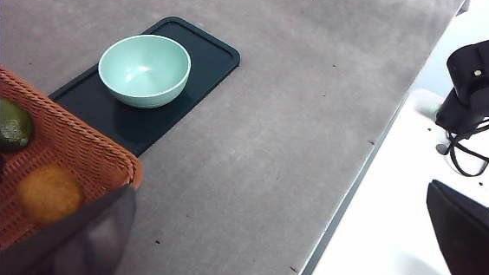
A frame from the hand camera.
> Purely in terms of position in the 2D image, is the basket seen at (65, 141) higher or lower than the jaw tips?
The basket seen at (65, 141) is higher in the 2D image.
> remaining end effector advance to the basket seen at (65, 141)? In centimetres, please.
Approximately 32.7 centimetres.
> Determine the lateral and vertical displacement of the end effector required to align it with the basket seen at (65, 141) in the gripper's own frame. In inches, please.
You'd move 10.5 inches left and 5.8 inches down.
